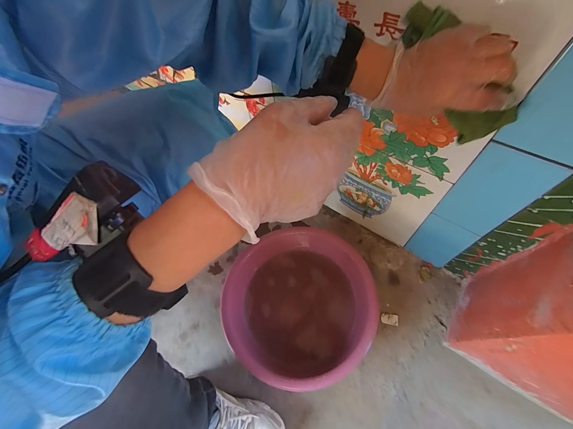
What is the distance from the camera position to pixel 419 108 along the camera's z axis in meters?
0.298

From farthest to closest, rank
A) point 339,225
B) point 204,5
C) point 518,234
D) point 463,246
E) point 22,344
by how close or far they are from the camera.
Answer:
point 339,225 > point 463,246 > point 518,234 > point 204,5 > point 22,344

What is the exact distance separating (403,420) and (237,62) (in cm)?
70.7

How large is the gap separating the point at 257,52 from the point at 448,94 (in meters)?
0.210

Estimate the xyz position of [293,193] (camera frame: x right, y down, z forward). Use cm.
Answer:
(0.4, -1.4, 16.4)

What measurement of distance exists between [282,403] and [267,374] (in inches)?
4.54

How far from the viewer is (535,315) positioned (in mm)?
361

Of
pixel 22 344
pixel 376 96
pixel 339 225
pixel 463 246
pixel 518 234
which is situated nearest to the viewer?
pixel 22 344

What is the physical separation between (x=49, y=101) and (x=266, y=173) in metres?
0.137

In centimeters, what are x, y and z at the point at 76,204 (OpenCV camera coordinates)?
(-12.6, -0.6, 15.2)

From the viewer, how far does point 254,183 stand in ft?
0.494

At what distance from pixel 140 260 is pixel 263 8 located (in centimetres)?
25.3

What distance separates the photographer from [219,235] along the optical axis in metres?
0.155

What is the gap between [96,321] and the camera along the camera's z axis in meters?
0.142

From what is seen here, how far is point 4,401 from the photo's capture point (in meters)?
0.132

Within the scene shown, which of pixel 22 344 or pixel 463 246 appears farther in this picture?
pixel 463 246

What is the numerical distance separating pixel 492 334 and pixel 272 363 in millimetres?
399

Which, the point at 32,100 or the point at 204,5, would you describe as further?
the point at 204,5

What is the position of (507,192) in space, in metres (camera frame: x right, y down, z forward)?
(0.347, -0.035, 0.397)

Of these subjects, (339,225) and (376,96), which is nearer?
(376,96)

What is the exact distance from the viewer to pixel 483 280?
1.833 ft

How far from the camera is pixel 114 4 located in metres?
0.187

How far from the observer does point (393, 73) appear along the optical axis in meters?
0.288
